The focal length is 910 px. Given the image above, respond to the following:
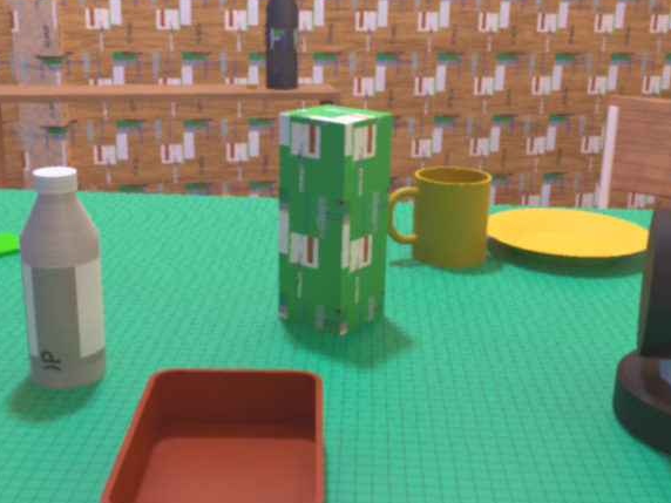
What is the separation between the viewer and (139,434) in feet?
1.783

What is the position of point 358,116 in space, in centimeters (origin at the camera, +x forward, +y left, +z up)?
(75.4, -1.9, 11.2)

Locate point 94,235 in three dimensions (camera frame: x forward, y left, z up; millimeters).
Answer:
(662, 176, 12)

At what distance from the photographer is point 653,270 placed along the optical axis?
58.1 centimetres

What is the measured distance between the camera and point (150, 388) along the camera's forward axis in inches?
22.88

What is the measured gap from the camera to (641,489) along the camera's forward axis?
56.3 cm

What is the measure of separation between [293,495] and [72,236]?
24.9 centimetres

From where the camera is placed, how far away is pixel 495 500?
0.548m

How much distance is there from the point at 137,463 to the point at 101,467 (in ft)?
0.142

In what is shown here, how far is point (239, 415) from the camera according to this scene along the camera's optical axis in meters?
0.619

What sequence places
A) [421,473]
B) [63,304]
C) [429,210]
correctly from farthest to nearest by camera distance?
[429,210] → [63,304] → [421,473]

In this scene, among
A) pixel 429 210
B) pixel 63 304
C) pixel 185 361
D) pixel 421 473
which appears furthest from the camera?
pixel 429 210

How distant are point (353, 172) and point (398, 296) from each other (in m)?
0.176

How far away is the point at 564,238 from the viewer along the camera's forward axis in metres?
1.060

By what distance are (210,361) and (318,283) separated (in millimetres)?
119

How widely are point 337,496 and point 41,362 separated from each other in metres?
0.259

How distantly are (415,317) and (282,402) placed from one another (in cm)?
24.0

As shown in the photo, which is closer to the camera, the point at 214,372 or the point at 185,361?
the point at 214,372

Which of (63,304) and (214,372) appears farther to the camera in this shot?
(63,304)

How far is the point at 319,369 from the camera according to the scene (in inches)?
28.14

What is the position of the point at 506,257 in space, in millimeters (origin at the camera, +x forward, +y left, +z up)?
(1000, -188, -6)

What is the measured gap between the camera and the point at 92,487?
550 millimetres

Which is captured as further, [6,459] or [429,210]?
[429,210]
